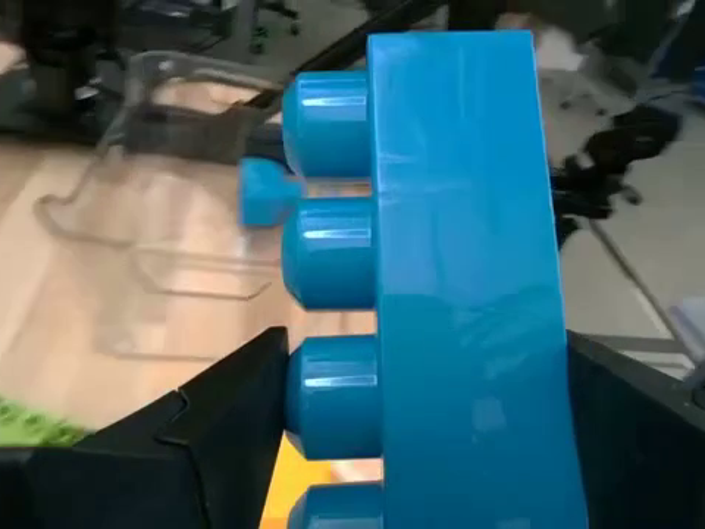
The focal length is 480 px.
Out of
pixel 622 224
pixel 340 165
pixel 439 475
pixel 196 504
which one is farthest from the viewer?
pixel 622 224

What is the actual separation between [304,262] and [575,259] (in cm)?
227.8

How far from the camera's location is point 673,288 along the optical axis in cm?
211.2

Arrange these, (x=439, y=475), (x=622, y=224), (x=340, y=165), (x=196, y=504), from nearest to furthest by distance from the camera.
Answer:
(x=196, y=504), (x=439, y=475), (x=340, y=165), (x=622, y=224)

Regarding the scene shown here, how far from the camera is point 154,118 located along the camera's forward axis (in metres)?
0.51

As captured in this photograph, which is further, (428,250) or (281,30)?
(281,30)

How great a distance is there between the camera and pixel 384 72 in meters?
0.11

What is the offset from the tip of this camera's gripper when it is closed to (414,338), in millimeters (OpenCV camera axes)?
(-4, -5, -14)

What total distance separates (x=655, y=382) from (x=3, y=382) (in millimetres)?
339

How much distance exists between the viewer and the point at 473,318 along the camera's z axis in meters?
0.10

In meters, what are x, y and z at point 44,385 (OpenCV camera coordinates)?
(-0.184, 0.073, 0.294)

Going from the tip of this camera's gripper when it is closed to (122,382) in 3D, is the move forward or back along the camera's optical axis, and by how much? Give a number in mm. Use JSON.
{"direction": "forward", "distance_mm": 197}

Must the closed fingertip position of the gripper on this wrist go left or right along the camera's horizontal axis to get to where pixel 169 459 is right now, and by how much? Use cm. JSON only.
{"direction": "left", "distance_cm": 3.8}

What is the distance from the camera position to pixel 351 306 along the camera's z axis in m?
0.10

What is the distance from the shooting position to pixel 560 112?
142.08 inches

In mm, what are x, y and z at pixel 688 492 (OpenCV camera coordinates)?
(45, 31, 60)

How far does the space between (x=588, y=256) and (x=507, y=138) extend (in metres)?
2.34

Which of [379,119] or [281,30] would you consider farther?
[281,30]

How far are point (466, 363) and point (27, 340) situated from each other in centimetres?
32.0

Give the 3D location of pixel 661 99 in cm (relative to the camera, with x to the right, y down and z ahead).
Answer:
(34.5, -18.4, 50.7)

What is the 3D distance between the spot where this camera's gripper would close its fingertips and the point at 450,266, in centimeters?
2.3

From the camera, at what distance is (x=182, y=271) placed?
0.39 metres

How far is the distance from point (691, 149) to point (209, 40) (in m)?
3.61

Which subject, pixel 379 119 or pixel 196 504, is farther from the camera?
pixel 379 119

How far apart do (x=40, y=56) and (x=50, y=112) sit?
53 millimetres

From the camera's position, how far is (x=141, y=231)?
411 millimetres

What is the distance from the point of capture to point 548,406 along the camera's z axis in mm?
90
